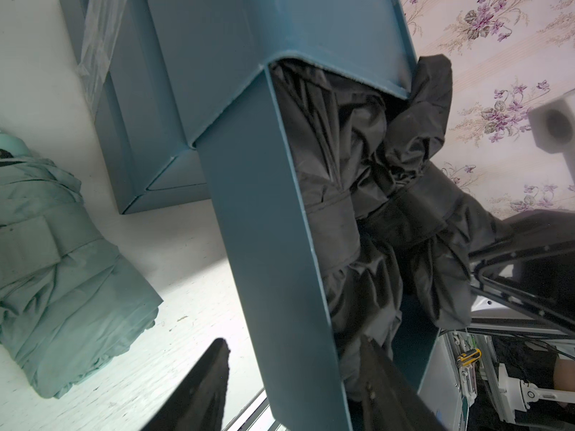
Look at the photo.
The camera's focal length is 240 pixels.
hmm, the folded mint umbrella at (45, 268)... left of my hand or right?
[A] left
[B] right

A

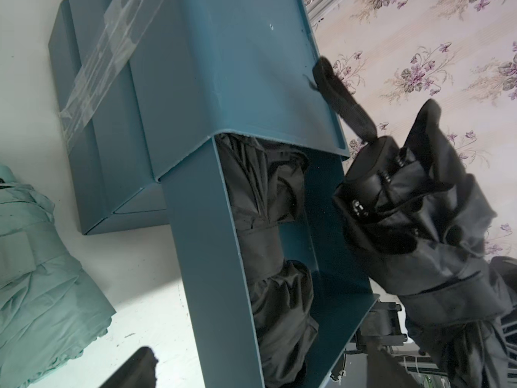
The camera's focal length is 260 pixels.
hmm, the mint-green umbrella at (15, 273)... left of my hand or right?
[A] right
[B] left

B

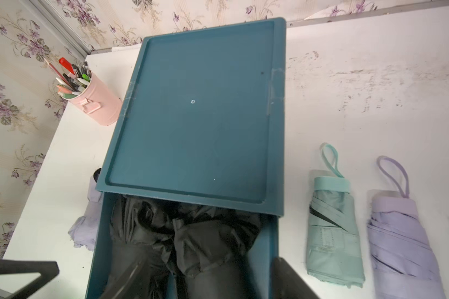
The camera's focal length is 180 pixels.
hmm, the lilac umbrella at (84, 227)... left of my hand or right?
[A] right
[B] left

B

